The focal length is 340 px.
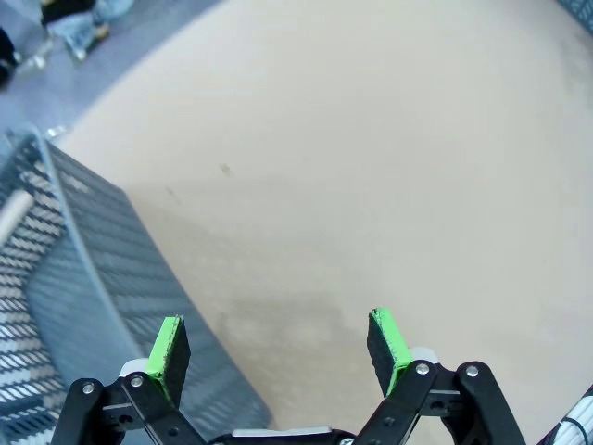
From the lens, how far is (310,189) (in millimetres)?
289

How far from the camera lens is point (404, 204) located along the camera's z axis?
276 millimetres

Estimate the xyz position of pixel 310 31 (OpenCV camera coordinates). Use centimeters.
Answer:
(1.5, -20.4, 31.4)

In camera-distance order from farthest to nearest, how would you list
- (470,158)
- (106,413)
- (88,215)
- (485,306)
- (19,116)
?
(19,116) → (470,158) → (485,306) → (88,215) → (106,413)

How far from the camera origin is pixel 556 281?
24.5cm

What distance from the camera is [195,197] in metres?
0.30

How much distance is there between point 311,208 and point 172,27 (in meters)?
1.67

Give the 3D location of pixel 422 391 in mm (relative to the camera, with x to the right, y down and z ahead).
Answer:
(38, 50, 88)

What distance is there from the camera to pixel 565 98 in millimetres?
269

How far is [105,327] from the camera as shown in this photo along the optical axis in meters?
0.29

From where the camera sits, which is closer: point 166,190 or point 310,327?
point 310,327

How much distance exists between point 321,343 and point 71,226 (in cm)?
20.9

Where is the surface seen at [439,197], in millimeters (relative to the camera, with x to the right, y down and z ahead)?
(124, -24, 273)

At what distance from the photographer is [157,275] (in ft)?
0.84

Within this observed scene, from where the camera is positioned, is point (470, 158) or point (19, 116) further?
point (19, 116)

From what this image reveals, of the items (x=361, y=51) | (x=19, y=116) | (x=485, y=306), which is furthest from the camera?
(x=19, y=116)

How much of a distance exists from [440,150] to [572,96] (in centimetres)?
20.2

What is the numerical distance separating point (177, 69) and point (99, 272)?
0.828ft

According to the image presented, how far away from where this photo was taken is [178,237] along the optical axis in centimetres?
29.9

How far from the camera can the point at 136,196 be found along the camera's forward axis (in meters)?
0.31

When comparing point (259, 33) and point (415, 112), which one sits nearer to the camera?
point (415, 112)

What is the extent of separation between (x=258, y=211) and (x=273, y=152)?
56 millimetres

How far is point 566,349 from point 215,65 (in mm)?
461
